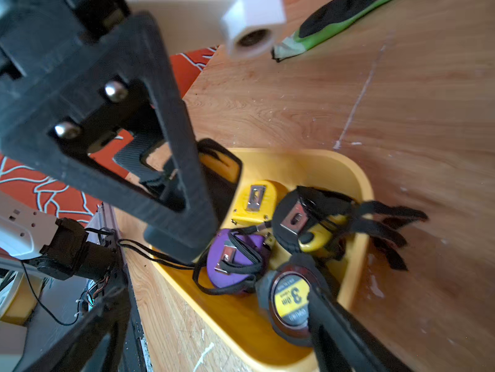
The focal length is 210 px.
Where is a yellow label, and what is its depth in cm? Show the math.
Position in the image: (290, 298)
Endpoints: (276, 308), (309, 287)
Apparent span = sqrt((309 - 276)**2 + (308 - 287)**2) = 39 px
Real span ~ 3.1 cm
Distance = focal length * real span / apparent span = 210 * 3.1 / 39 = 16.7 cm
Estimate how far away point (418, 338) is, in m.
0.142
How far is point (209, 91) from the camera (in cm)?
57.9
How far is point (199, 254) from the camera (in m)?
0.095
